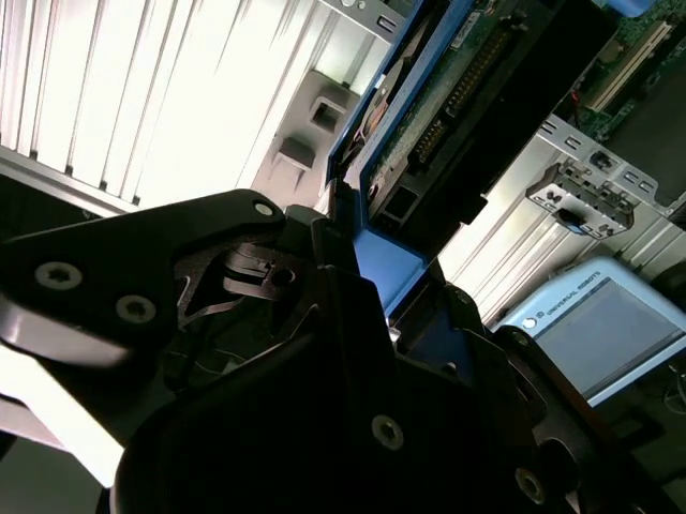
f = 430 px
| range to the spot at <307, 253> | 11.5 centimetres |
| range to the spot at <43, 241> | 7.0 centimetres |
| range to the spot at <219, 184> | 49.6 centimetres |
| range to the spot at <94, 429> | 6.3 centimetres |
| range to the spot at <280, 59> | 42.2 centimetres |
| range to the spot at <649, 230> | 51.2 centimetres |
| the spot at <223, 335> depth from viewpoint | 164.2 centimetres |
